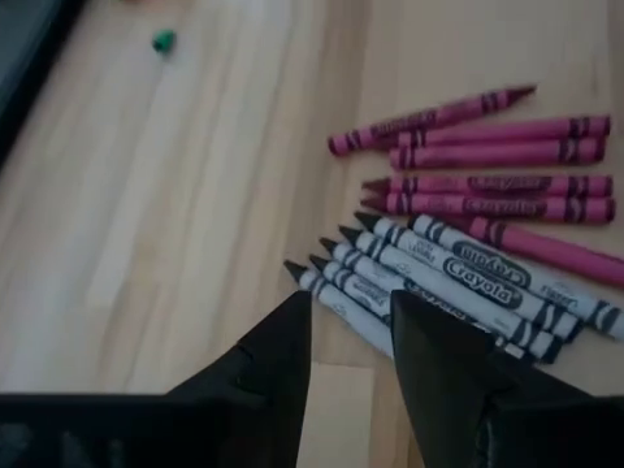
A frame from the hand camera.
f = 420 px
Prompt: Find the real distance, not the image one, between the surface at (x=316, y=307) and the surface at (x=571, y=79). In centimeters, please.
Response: 14.3 cm

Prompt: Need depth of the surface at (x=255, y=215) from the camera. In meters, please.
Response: 0.205 m

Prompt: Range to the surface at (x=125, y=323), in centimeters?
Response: 20.7 cm

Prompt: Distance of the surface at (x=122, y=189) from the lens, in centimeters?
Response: 25.2 cm

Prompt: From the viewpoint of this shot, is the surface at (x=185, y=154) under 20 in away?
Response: yes

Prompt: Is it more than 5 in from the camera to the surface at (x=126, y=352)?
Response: yes

